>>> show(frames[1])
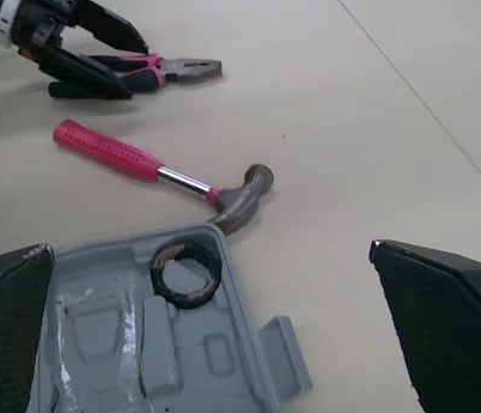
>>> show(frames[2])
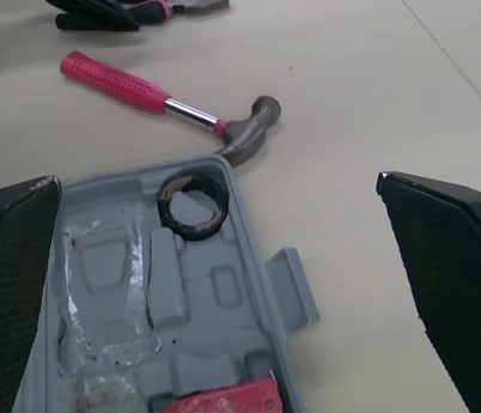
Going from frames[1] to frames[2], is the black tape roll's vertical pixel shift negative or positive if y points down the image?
negative
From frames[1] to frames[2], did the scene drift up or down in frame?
up
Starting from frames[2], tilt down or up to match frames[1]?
up
